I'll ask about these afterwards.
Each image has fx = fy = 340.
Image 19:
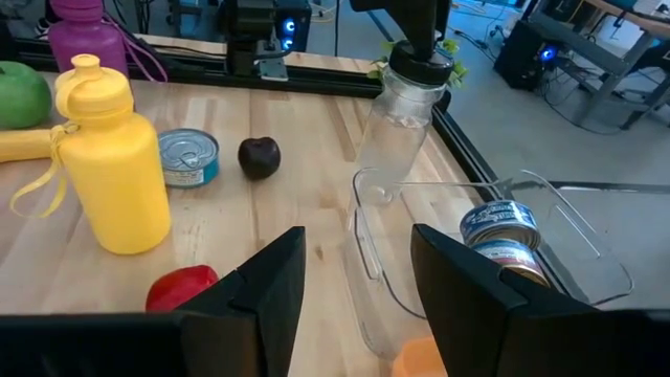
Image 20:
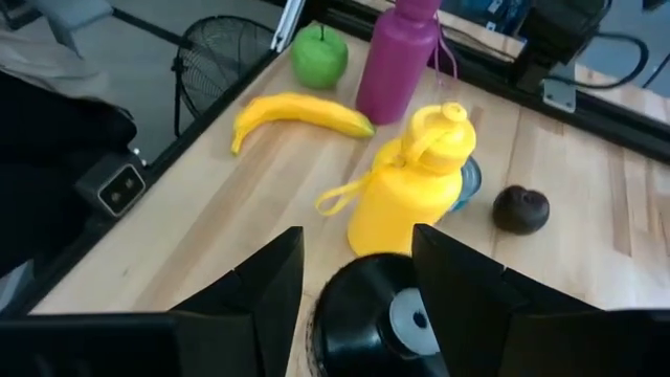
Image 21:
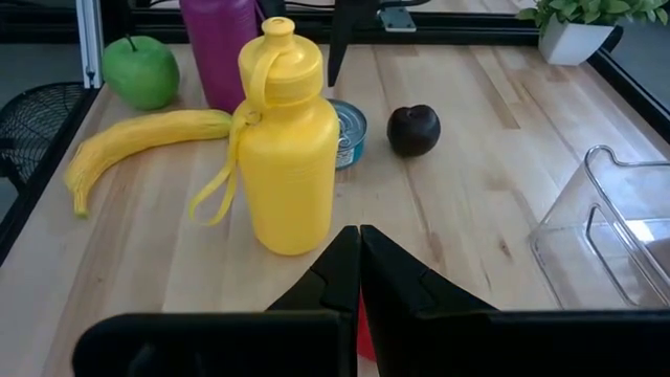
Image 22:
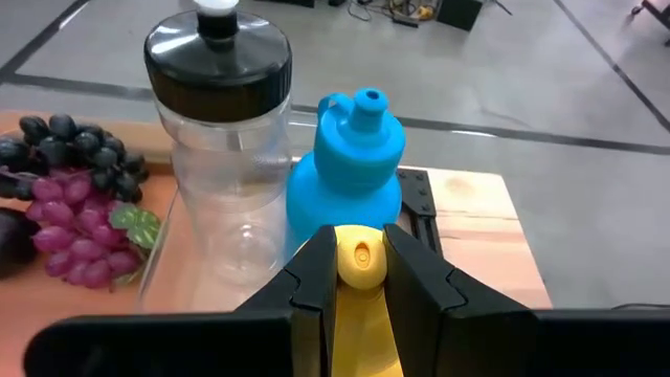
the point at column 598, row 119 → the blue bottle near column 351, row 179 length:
98.7 inches.
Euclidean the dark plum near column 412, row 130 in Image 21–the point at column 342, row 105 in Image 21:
3.3 inches.
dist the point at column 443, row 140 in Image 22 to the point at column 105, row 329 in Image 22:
72.3 inches.
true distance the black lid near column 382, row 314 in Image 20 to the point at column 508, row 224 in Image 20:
12.6 inches.
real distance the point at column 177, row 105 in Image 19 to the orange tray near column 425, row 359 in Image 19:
19.9 inches.
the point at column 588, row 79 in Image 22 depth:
92.1 inches.
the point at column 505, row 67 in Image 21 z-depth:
20.6 inches.
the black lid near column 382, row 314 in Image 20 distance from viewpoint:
4.8 inches.
